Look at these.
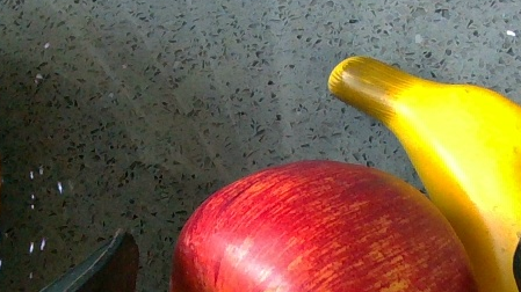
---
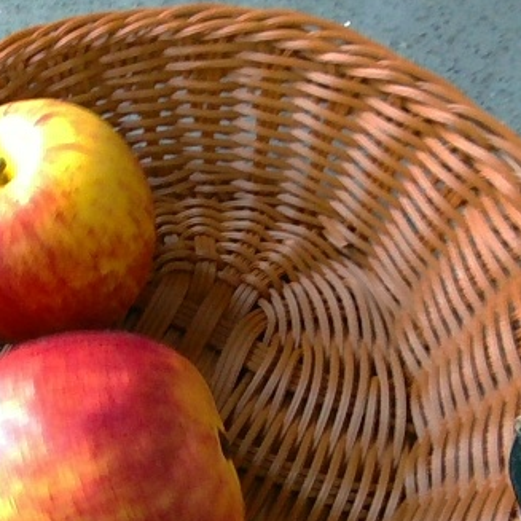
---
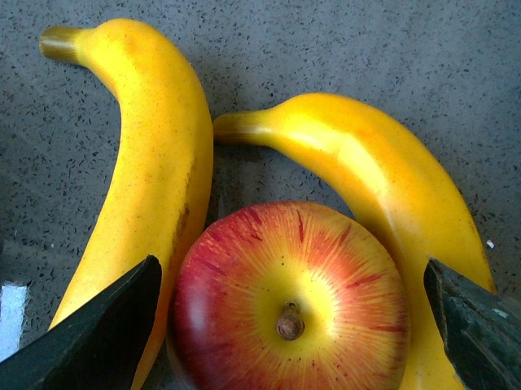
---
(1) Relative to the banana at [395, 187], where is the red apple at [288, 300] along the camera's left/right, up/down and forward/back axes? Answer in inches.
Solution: left by 1.8; down by 1.2; back by 1.5
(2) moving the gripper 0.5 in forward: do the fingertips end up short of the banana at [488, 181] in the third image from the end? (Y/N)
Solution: Y
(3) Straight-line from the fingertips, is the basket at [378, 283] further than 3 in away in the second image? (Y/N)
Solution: Y
